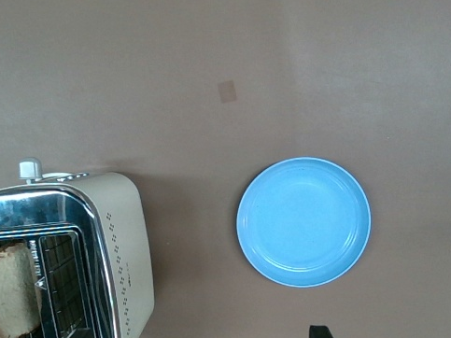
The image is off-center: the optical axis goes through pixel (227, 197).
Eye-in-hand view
> How is the bread slice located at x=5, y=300 positioned relative to the gripper's fingertips? Answer with x, y, z in cm, where the camera axes are x forward, y left, z up.
(21.2, 22.2, -4.6)
> from the fingertips to the toaster, what's the x, y, z offset in cm? axes are x forward, y left, z up.
(22.0, 14.6, 3.6)
